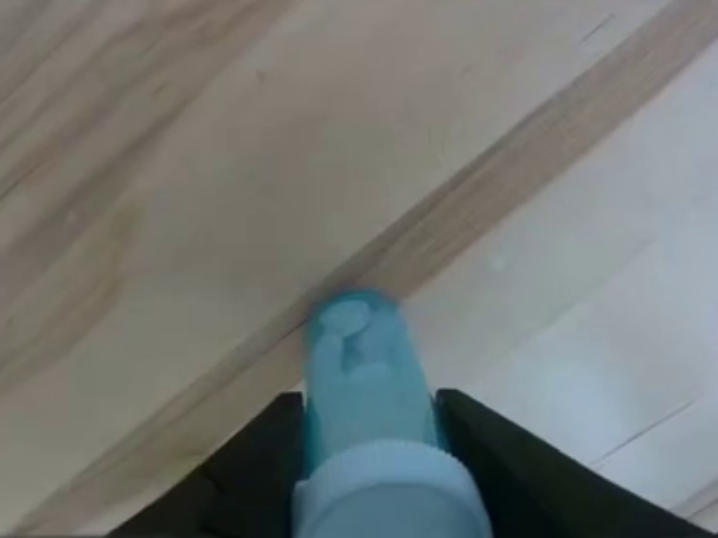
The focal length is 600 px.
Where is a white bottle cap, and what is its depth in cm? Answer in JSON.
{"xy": [390, 516], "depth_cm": 7.2}
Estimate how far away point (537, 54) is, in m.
0.12
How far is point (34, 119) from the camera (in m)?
0.11
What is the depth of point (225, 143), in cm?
11.8
